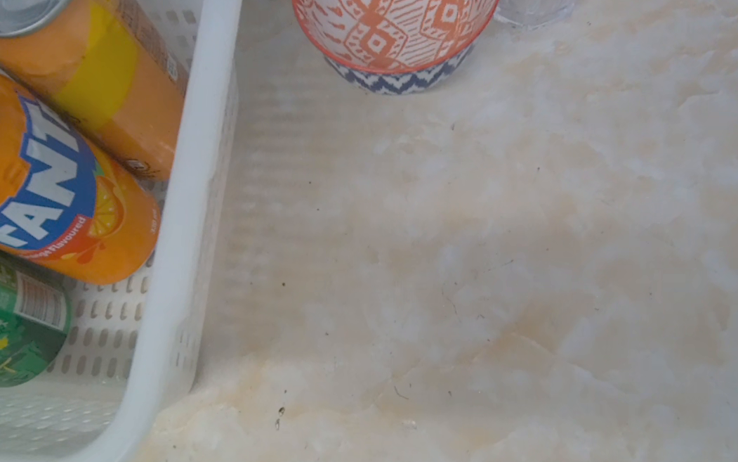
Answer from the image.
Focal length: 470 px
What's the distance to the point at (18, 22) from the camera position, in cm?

20.4 cm

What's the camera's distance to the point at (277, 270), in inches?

11.1 in

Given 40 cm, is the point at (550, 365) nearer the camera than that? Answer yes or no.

yes

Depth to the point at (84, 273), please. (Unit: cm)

25.7 cm

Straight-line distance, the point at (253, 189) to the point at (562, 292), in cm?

19.3 cm

